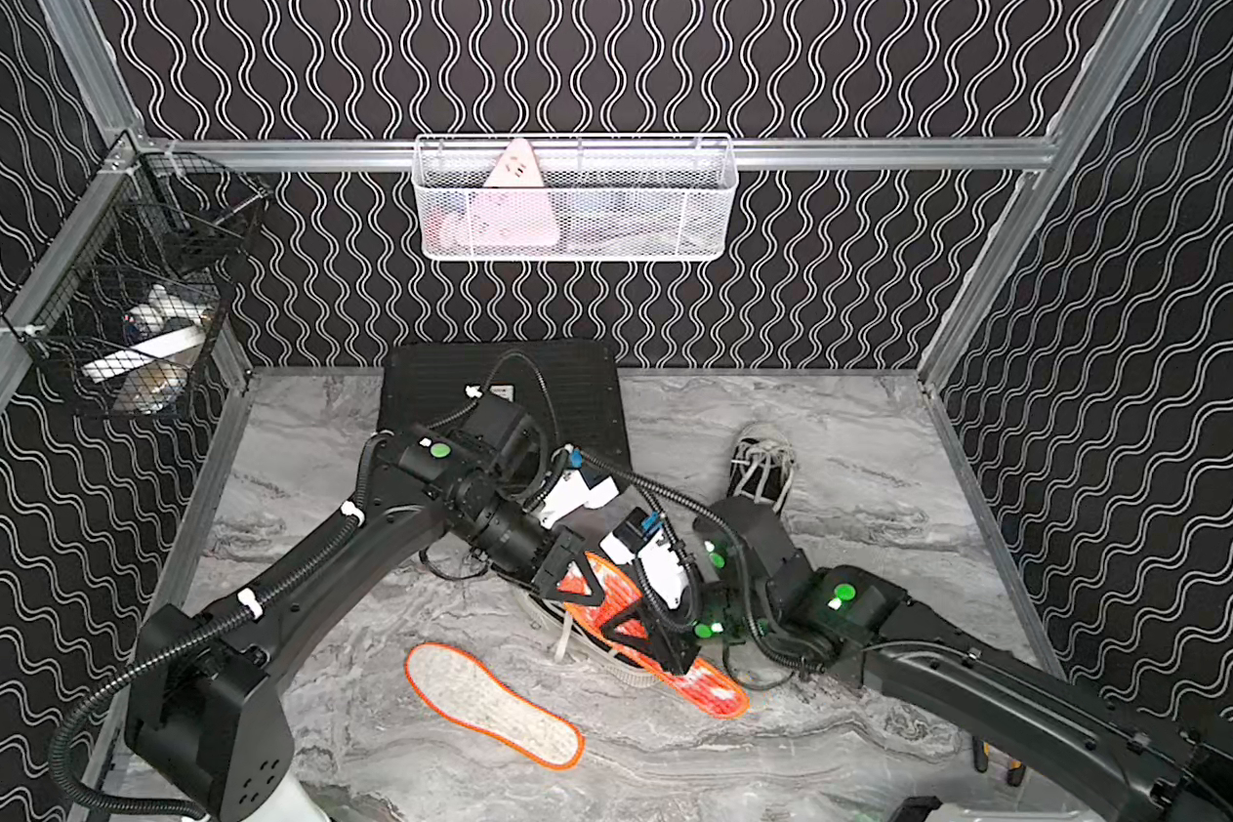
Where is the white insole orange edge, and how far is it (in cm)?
(456, 682), 89.1 cm
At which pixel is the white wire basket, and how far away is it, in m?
(525, 196), 0.942 m
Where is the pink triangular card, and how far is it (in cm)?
(530, 219), 88.9 cm
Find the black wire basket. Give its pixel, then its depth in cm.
(126, 316), 85.4 cm
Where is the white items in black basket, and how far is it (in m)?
(163, 335), 0.763 m
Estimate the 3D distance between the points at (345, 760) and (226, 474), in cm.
49.5
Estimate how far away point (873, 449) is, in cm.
113.1
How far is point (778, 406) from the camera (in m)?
1.191
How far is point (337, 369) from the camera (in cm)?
127.3
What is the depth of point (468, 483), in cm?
57.9
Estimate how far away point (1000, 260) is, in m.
1.060
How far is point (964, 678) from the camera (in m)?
0.496
